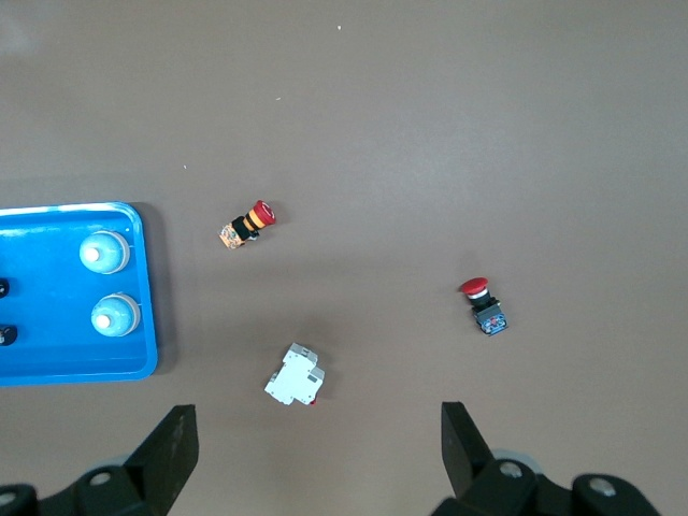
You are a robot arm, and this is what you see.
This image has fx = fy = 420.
Question: From where this photo was taken, how far away is pixel column 370, row 200?
A) 28.3 centimetres B) 59.4 centimetres
Answer: B) 59.4 centimetres

Question: How far off is pixel column 102, row 471 from whoever took this picture?
A) 10.6 centimetres B) 43.3 centimetres C) 21.4 centimetres
Answer: A) 10.6 centimetres

Question: what is distance between pixel column 440, row 220 and pixel column 512, row 130
A) 7.9 centimetres B) 15.8 centimetres
Answer: B) 15.8 centimetres

Question: Length of the straight line joining pixel column 58, row 141 and pixel column 476, row 312?
A) 65.5 centimetres B) 145.3 centimetres C) 44.0 centimetres D) 97.6 centimetres
Answer: A) 65.5 centimetres

